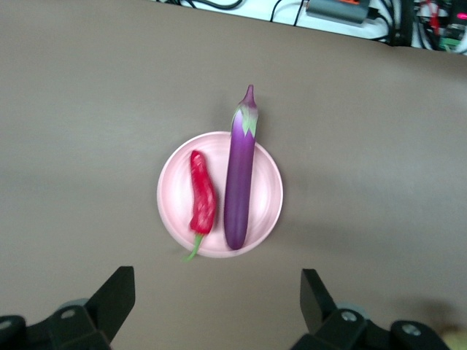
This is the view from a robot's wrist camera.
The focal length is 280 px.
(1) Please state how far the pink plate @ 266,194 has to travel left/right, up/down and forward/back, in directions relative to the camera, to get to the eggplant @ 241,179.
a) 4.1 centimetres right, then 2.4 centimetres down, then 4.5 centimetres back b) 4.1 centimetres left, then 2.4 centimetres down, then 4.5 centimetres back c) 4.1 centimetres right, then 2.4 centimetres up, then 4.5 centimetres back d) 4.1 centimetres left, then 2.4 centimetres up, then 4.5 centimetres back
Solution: d
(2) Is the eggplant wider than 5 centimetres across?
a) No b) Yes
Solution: a
